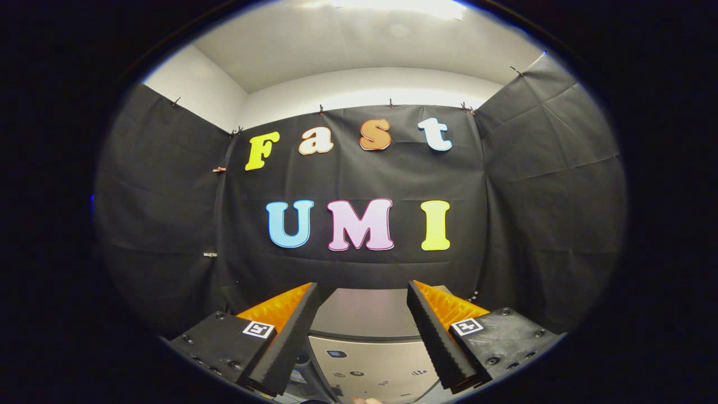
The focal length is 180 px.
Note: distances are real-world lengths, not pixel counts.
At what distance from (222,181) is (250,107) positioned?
3.409ft

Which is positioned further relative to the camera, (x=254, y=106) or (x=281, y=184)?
(x=254, y=106)

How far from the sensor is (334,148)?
106.3 centimetres

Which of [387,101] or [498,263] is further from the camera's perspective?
[387,101]

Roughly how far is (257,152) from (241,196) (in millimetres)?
385

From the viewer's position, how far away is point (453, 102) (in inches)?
40.78

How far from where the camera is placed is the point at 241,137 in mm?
1190

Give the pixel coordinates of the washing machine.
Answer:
(364, 347)

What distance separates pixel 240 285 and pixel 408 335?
1.208m

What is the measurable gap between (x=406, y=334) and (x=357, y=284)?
64.7 cm

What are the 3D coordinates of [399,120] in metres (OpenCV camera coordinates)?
(0.229, -0.647, 1.031)

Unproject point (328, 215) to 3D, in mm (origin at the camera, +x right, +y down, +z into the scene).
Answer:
(-194, 40, 998)

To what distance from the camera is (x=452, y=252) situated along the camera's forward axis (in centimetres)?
89.2

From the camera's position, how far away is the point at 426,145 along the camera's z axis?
0.990 m

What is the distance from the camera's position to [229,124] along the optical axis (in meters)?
1.280

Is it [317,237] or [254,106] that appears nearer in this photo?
[317,237]

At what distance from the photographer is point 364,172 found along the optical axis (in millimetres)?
1010

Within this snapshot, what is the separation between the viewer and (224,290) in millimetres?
911
